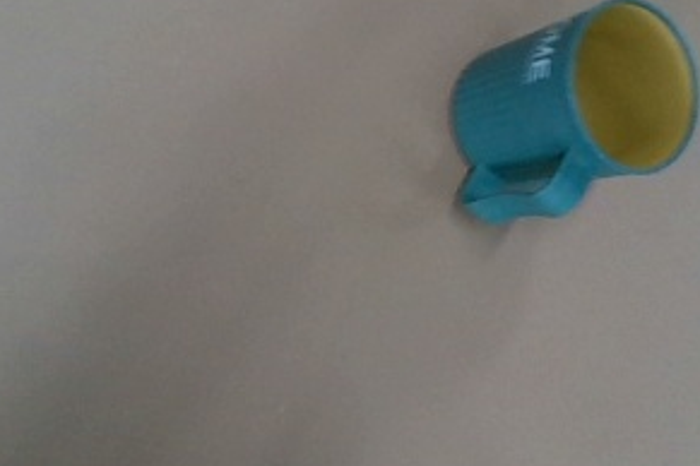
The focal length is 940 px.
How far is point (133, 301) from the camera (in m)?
0.40
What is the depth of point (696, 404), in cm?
55.5
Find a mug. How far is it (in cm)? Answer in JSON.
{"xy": [576, 109], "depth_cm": 40.1}
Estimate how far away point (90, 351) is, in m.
0.38
